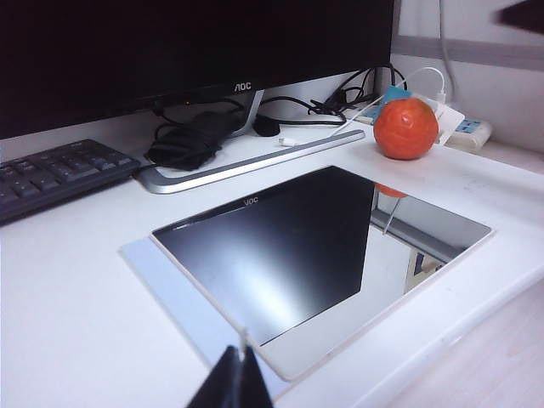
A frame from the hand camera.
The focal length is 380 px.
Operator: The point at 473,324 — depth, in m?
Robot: 0.257
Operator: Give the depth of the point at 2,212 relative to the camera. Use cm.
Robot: 36.0
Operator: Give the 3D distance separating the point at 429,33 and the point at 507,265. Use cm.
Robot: 59.5
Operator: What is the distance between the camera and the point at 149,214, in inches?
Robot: 15.2
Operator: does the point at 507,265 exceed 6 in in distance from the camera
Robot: yes
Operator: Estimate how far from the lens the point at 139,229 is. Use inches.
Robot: 14.3
